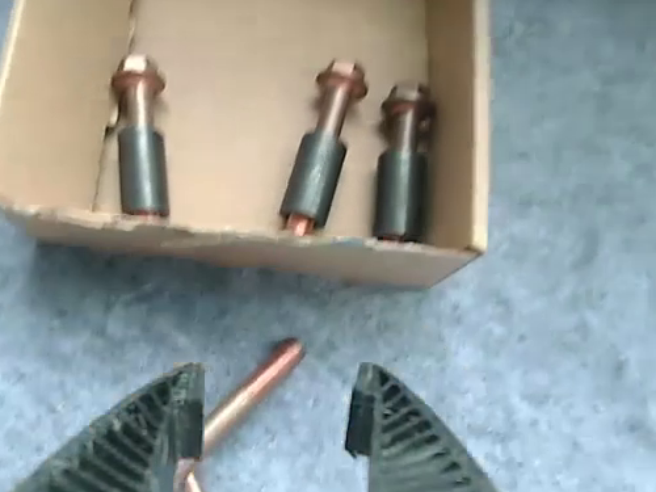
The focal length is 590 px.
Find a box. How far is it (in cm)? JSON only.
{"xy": [240, 28], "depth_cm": 25.0}
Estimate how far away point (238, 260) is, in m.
0.213
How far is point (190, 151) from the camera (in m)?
0.235
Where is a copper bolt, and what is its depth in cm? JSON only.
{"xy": [138, 83], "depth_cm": 22.7}
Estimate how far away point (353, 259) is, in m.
0.191
